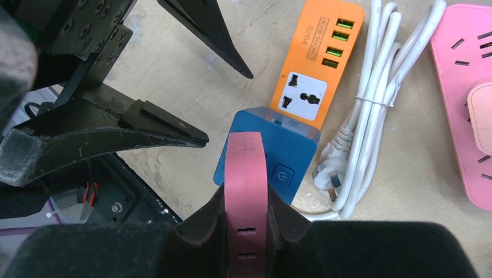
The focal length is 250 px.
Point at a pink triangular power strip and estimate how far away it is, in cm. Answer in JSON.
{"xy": [462, 39], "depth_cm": 17.1}
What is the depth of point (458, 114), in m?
0.180
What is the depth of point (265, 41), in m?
0.247
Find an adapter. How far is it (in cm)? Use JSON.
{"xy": [330, 22], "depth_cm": 19.8}
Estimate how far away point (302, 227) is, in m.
0.077
